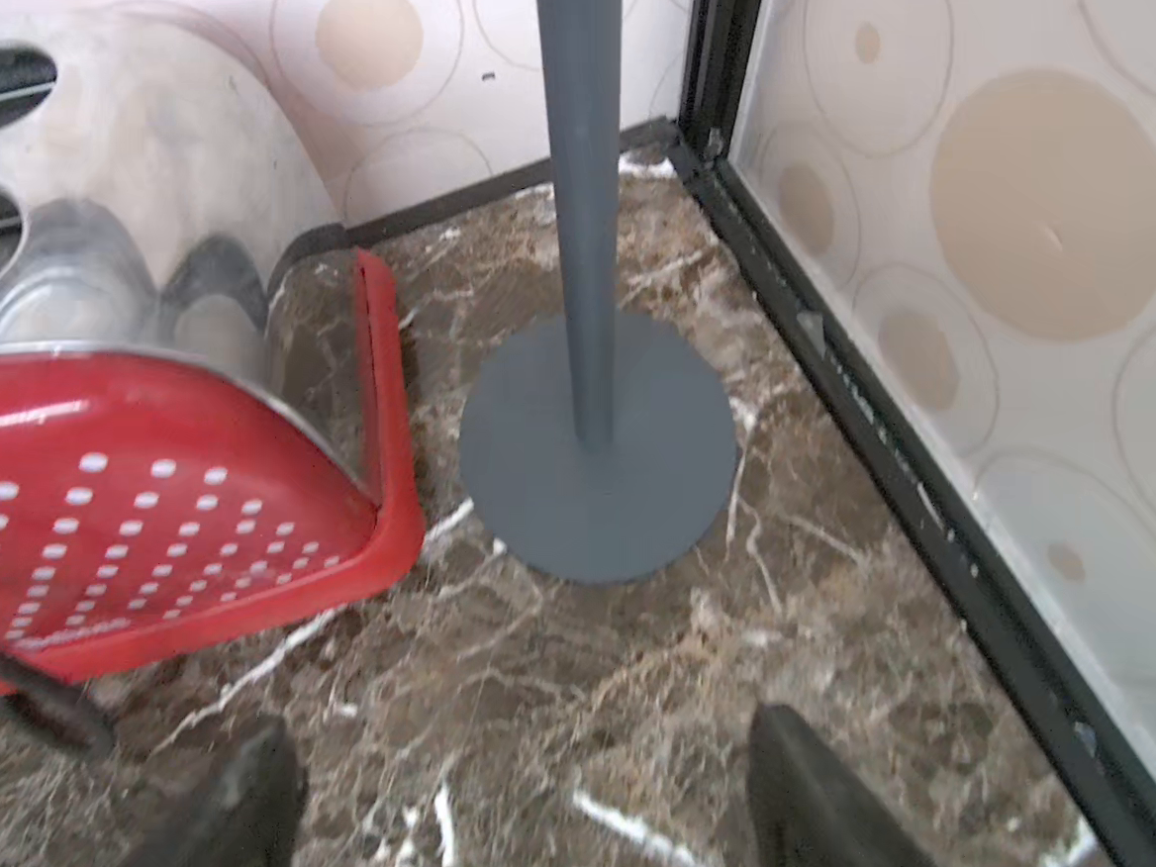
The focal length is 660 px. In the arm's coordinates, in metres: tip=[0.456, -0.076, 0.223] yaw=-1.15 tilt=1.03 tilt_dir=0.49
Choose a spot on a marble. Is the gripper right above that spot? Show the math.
Marble: pixel (521, 715)
Spot straight below the gripper: (578, 790)
Gap right in the picture: about -0.023 m
Gap up in the picture: about 0.026 m
Picture right, in the arm's axes = (cos(yaw), sin(yaw)) = (cos(-1.15), sin(-1.15)) = (0.408, -0.913)
Picture up, in the arm's axes = (-sin(yaw), cos(yaw)) = (0.913, 0.408)
Move = gap right * picture right + gap up * picture up = -0.023 * (0.408, -0.913) + 0.026 * (0.913, 0.408) = (0.014, 0.032) m
Goal = tip + move = (0.456, -0.076) + (0.014, 0.032) = (0.470, -0.044) m
Distance to move = sqrt(0.014^2 + 0.032^2) = 0.035 m
Lined up (within 0.02 m)? 0.035 >= 0.02, so no
